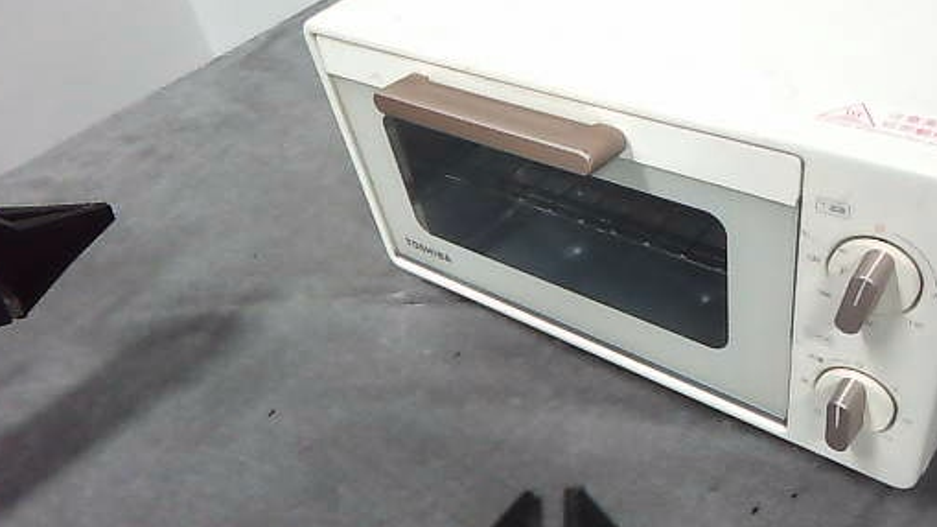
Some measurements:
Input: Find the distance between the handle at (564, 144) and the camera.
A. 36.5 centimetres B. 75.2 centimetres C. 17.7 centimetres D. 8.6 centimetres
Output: A
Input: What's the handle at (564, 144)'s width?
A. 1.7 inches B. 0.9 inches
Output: B
